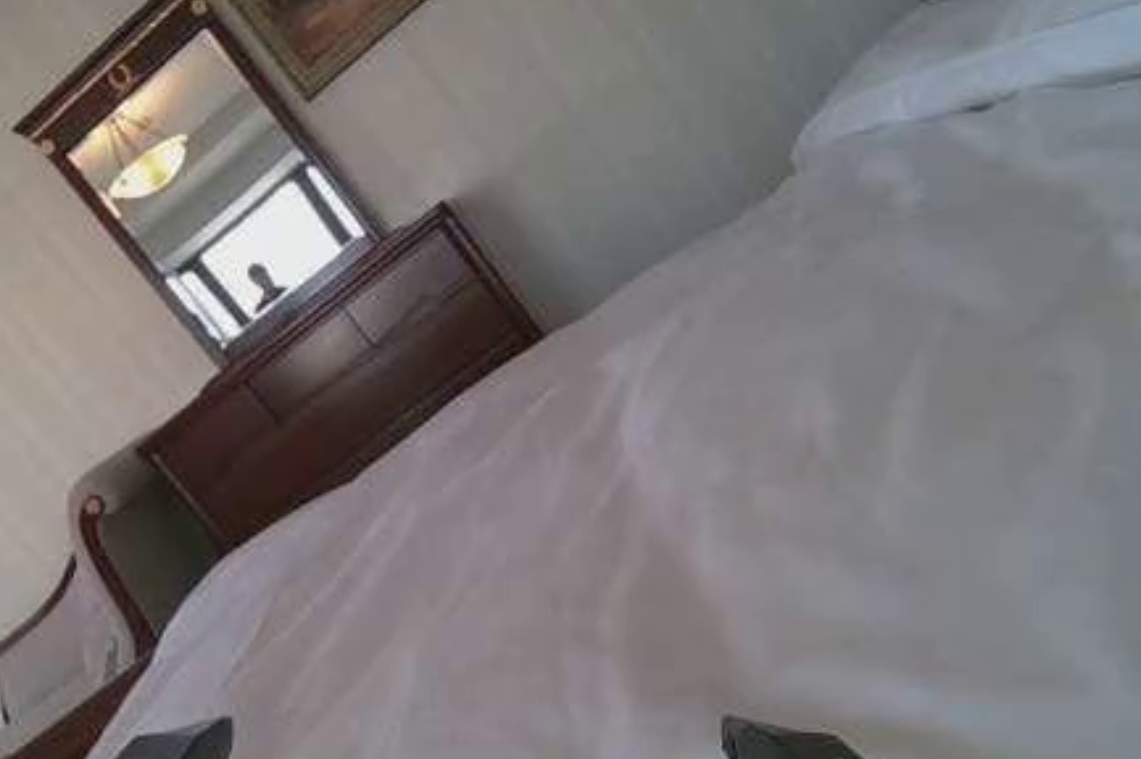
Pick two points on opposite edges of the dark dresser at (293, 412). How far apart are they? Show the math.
True size ≈ 112.7 cm
Edges: (182, 495), (492, 266)
Size in the image = √((492 − 182)² + (495 − 266)²) = 385 px
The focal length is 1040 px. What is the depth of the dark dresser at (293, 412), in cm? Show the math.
Distance = focal length × true size / size in the image = 1040 × 112.7 / 385 = 304.4 cm
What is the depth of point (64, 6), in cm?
316.3
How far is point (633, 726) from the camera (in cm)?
41.3
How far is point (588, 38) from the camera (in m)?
3.078
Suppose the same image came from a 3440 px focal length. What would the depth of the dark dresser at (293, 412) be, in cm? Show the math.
Distance = focal length × true size / size in the image = 3440 × 112.7 / 385 = 1007.0 cm
